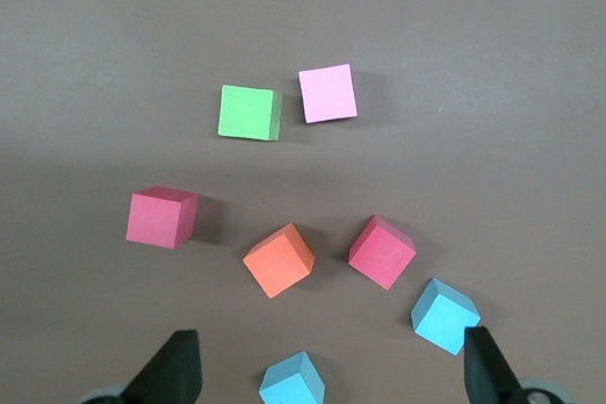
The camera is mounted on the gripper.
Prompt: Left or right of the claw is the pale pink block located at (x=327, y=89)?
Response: left

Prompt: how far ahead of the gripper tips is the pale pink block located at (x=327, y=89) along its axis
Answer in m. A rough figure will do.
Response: 0.36 m

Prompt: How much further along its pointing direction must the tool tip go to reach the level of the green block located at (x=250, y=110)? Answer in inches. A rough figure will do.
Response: 14 in

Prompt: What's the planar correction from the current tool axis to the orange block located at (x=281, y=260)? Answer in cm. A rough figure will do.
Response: 8 cm left / 9 cm down

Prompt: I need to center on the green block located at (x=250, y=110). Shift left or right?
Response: left

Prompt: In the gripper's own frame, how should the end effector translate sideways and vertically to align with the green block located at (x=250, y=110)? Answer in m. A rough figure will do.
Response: 0.11 m left / 0.09 m up

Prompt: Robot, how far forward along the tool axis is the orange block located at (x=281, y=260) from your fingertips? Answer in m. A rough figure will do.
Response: 0.37 m

